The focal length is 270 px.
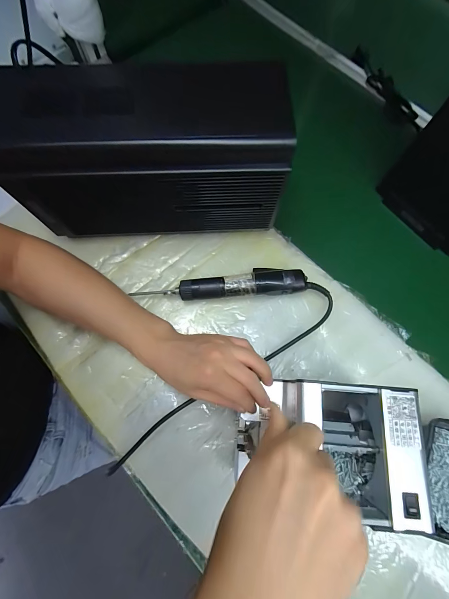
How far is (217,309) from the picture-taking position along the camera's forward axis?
442 mm

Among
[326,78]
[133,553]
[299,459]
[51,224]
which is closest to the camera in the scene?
[299,459]

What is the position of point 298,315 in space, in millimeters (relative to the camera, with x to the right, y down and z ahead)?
(119, 26, 435)

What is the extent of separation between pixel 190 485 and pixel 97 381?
0.20 m

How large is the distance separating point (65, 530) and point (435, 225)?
1.51 metres

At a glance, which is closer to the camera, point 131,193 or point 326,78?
point 131,193

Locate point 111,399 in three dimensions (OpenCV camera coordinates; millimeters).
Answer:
(-167, 148, 401)

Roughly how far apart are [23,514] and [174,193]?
1.38 m

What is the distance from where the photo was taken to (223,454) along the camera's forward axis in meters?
0.38

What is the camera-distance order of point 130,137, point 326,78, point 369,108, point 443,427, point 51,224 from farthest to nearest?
1. point 326,78
2. point 369,108
3. point 51,224
4. point 443,427
5. point 130,137

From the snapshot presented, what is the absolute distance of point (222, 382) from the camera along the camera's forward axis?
11.47 inches

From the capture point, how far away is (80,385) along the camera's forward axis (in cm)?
40.9

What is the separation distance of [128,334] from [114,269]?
0.18 metres

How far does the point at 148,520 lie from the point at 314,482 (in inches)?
49.30

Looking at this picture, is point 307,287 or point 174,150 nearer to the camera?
point 174,150

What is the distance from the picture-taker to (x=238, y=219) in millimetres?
416

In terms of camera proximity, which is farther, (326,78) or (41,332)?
(326,78)

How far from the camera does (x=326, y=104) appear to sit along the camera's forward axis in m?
0.72

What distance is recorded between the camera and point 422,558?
1.157ft

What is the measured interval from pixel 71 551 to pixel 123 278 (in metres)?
1.18

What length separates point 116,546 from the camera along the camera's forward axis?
1.01m

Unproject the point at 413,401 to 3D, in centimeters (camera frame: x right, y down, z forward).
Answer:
(18.9, 10.2, 26.9)

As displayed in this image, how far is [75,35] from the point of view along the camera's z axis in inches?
20.22
